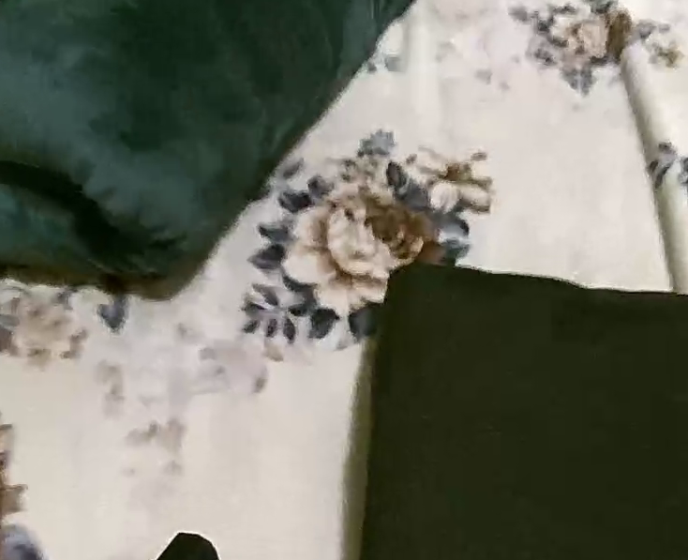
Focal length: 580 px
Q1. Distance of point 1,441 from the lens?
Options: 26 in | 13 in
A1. 13 in

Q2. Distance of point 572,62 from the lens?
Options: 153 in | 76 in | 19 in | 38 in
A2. 19 in

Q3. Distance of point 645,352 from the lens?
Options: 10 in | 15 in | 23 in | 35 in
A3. 10 in

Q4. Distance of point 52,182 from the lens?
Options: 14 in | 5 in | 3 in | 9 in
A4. 14 in

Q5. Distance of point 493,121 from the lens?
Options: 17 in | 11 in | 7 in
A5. 17 in

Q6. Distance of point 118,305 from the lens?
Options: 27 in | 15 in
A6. 15 in

